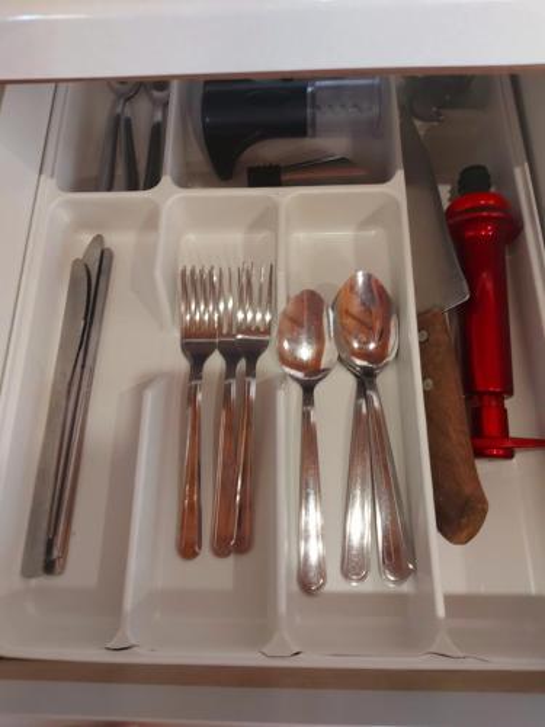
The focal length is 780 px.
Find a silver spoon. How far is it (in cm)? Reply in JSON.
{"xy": [366, 364], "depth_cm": 50.8}
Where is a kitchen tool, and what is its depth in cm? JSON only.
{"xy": [439, 346], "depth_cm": 49.4}
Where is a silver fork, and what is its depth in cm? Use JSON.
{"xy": [195, 356], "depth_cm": 51.7}
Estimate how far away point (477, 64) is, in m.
0.406
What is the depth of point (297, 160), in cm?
58.6
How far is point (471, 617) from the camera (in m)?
0.463
